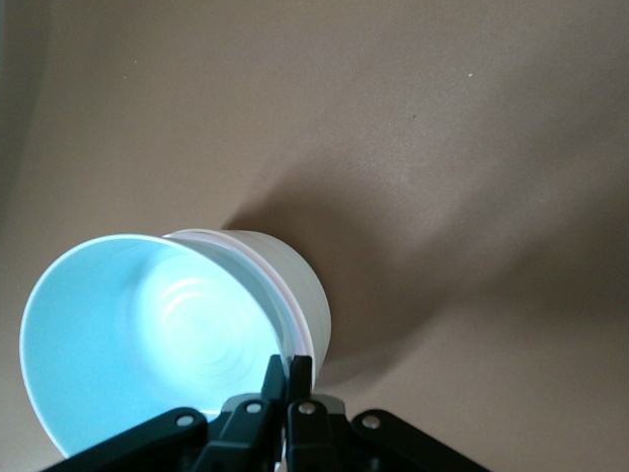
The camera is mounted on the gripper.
In this photo, does the surface at (530, 357) lie less than 9 centimeters from the point the shot was taken from?
=> No.
Can you tell how far the surface at (303, 369) is from the camera?
=> Close to 14.6 centimeters.
What is the distance between the camera and the surface at (30, 192)?
=> Its depth is about 32.8 centimeters.
